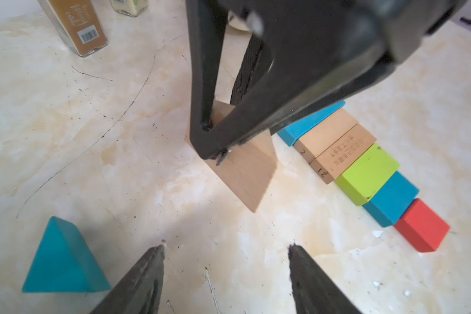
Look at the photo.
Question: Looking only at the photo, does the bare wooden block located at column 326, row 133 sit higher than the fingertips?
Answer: yes

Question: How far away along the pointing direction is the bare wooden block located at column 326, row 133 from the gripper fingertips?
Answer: 5.1 inches

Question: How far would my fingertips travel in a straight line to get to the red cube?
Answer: 7.2 inches

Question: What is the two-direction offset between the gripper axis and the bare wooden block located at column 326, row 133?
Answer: right by 4.4 inches, up by 0.3 inches

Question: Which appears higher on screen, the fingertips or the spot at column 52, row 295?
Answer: the fingertips

